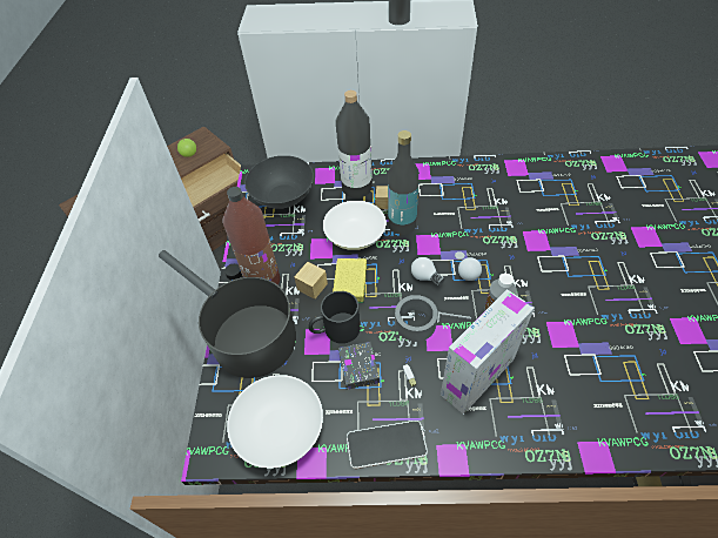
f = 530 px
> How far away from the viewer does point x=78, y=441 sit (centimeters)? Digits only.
105.3
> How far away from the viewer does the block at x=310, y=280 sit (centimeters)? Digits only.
126.5
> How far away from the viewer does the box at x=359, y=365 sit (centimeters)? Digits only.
115.1
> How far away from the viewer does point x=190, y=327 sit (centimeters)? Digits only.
171.2
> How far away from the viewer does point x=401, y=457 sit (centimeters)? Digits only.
104.5
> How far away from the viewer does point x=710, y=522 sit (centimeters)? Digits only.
94.9
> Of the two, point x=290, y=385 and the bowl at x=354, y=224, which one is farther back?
bowl at x=354, y=224
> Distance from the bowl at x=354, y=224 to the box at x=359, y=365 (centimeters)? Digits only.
43.6
